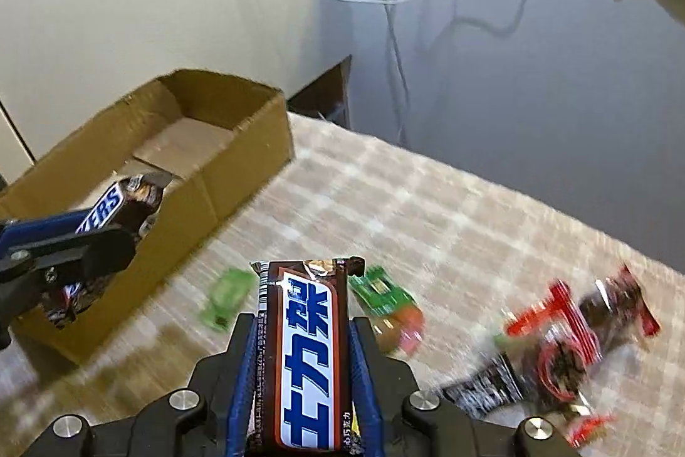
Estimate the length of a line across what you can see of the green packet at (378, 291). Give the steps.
True span: about 2.4 cm
Edge pixels: (359, 303), (394, 282)
Span in the image = sqrt((394 - 359)^2 + (303 - 282)^2) = 41 px
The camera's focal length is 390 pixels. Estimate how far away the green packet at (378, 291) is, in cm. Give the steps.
Depth = focal length * true span / span in the image = 390 * 2.4 / 41 = 22.8 cm
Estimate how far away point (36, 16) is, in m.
0.281
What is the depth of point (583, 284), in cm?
21.1
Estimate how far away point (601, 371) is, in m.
0.170
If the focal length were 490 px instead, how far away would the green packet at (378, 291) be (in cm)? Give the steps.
Depth = focal length * true span / span in the image = 490 * 2.4 / 41 = 28.7 cm
